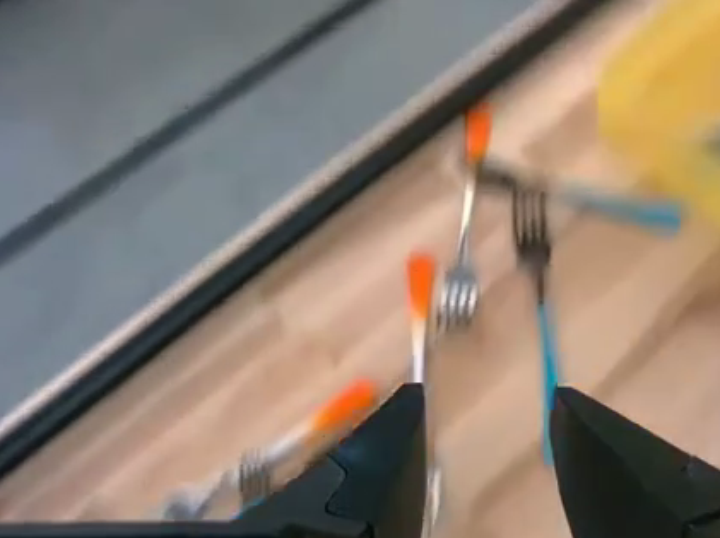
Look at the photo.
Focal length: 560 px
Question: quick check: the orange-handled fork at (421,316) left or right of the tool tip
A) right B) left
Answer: B)

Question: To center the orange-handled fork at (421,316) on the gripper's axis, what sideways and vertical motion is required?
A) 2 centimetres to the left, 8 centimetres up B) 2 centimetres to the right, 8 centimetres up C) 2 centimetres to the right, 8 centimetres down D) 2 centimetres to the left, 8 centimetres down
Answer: D)

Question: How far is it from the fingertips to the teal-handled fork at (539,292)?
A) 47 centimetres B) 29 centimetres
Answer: B)

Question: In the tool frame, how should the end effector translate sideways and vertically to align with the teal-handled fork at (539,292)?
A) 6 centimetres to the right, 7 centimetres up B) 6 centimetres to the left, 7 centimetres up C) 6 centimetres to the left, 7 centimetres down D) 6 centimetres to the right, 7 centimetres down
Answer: D)

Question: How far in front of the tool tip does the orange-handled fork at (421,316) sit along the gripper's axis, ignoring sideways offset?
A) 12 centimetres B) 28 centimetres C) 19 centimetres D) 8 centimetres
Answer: B)

